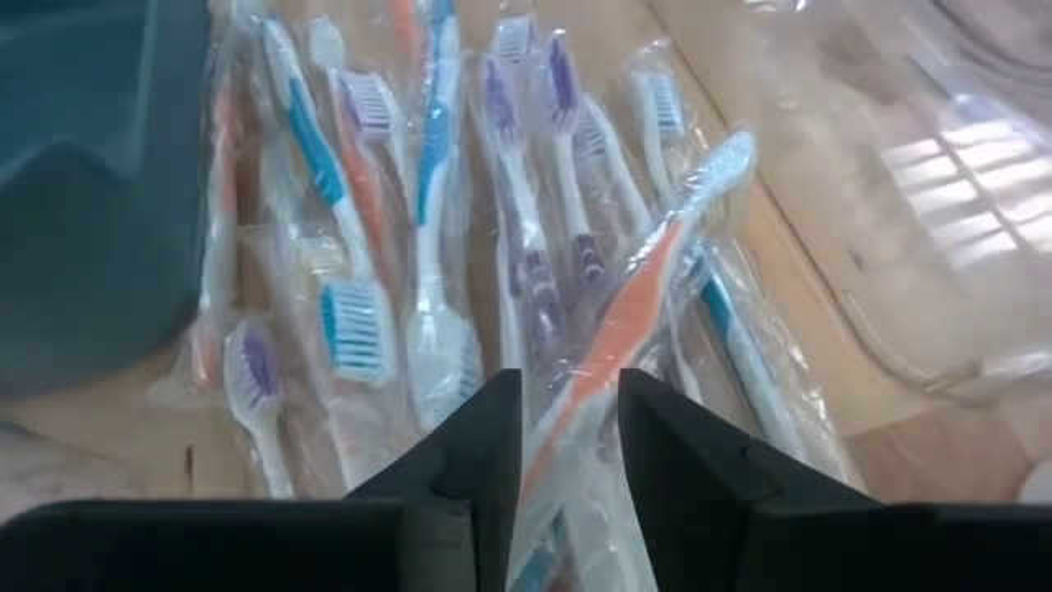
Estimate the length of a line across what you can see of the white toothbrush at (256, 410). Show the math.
Real span: about 1.4 cm
Endpoints: (233, 415), (280, 406)
Span in pixels = sqrt((280 - 233)^2 + (415 - 406)^2) = 48 px
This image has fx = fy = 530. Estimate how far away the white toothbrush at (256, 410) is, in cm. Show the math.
Distance = focal length * real span / span in pixels = 530 * 1.4 / 48 = 15.5 cm
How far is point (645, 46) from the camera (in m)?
0.21
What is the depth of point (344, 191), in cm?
16.4
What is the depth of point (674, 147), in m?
0.19
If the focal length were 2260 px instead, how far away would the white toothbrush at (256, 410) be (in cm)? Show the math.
Distance = focal length * real span / span in pixels = 2260 * 1.4 / 48 = 65.9 cm
